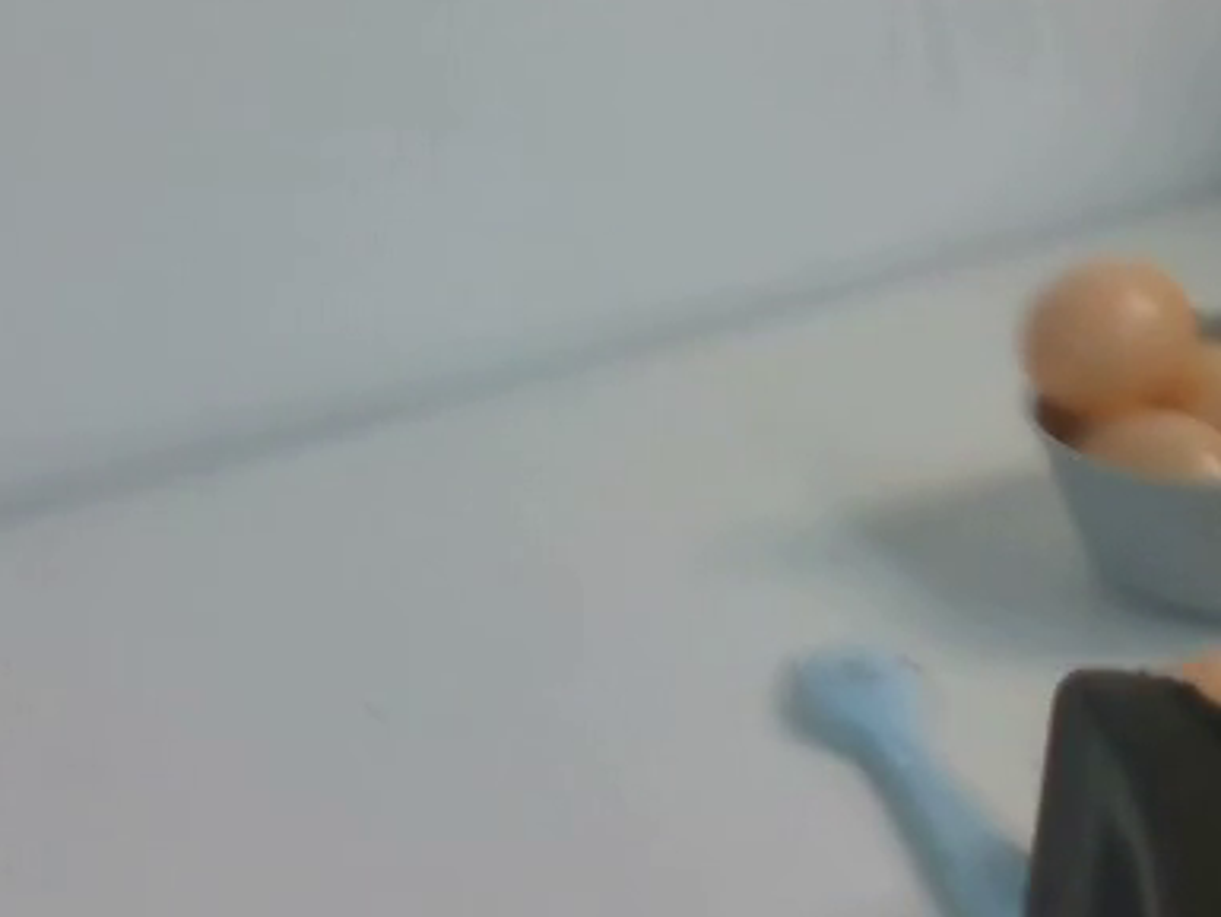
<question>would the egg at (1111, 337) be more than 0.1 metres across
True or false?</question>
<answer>False.</answer>
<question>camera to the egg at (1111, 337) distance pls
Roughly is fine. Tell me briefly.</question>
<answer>Depth: 0.55 metres.</answer>
